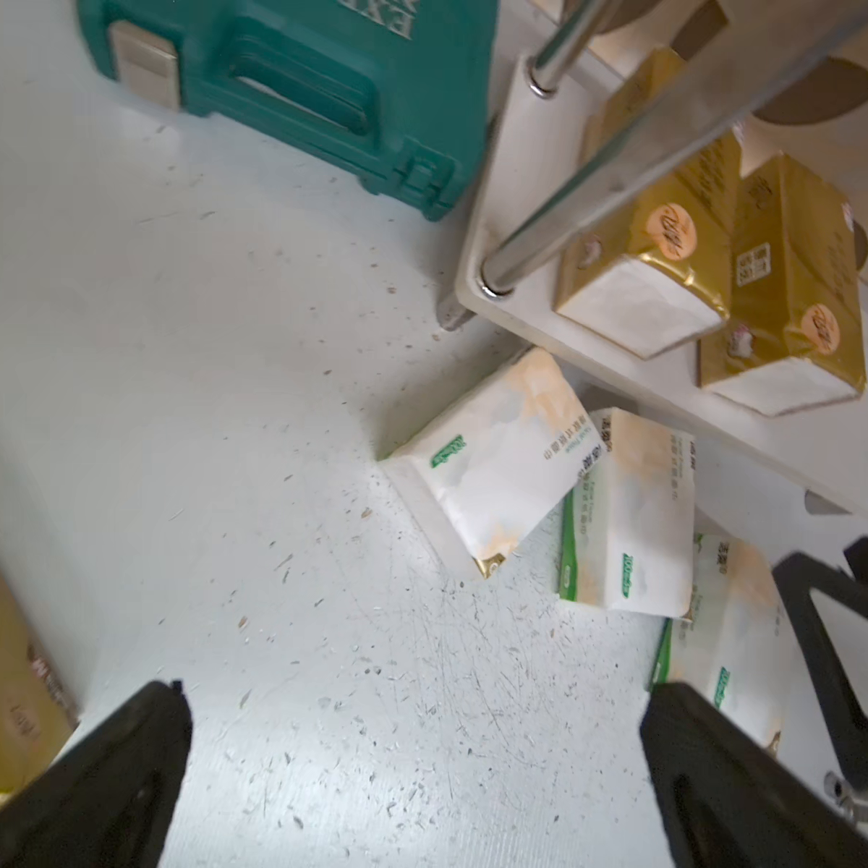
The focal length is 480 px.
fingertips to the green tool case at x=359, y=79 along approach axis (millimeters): 304
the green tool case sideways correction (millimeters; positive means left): 37
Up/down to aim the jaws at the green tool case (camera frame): up
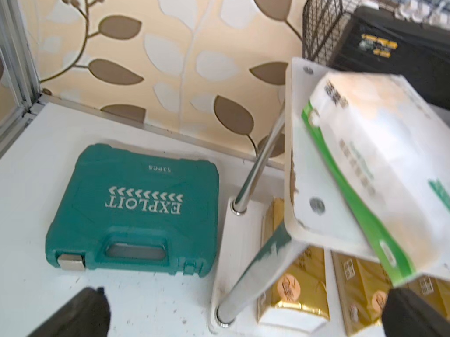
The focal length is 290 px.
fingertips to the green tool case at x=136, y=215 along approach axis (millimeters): 298
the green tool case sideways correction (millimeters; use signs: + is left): 175
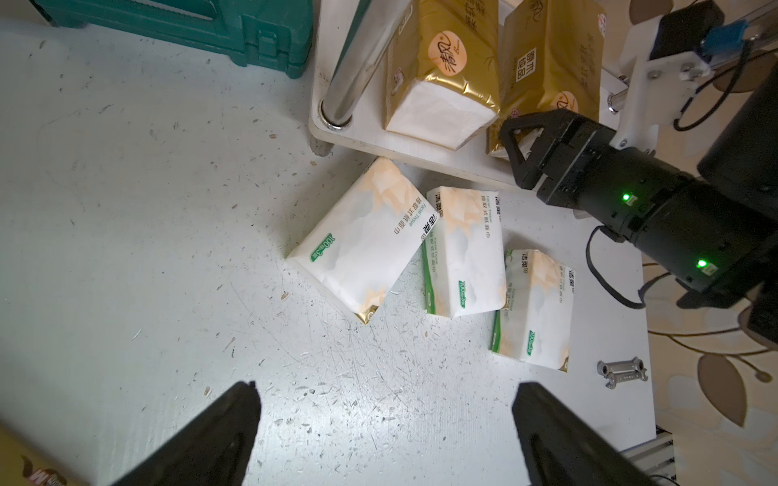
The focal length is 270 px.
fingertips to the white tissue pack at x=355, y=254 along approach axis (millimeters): 147
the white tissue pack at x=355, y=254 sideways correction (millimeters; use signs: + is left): 29
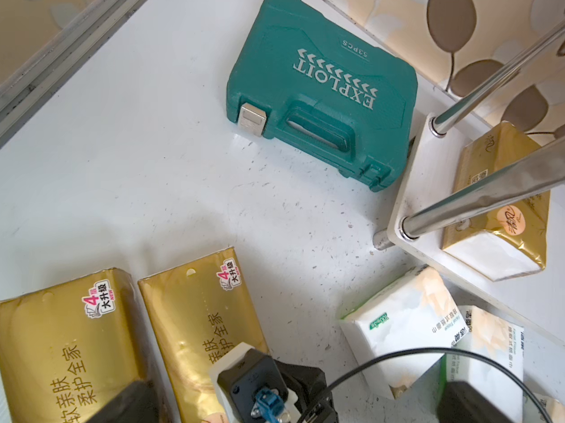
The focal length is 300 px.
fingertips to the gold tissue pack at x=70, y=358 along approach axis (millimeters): 90
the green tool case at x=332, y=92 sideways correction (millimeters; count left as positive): -42
